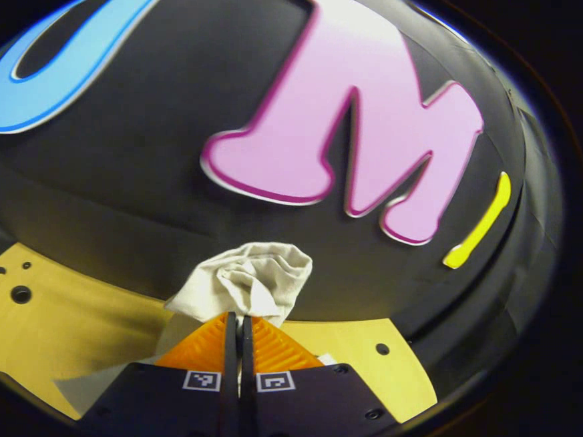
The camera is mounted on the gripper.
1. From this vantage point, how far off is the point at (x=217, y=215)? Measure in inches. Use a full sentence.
The camera is separated from the point at (x=217, y=215) by 7.0 in.
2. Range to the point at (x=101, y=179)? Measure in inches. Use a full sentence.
The point at (x=101, y=179) appears at a camera distance of 4.8 in.
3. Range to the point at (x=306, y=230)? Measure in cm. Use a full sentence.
The range from the camera to the point at (x=306, y=230) is 22.0 cm.
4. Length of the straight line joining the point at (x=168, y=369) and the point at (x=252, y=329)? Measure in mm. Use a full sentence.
The 3D distance between the point at (x=168, y=369) and the point at (x=252, y=329) comes to 61 mm.
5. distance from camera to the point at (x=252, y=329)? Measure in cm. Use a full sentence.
The point at (x=252, y=329) is at a depth of 10.8 cm.
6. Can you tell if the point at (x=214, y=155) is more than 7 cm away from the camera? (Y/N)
Y
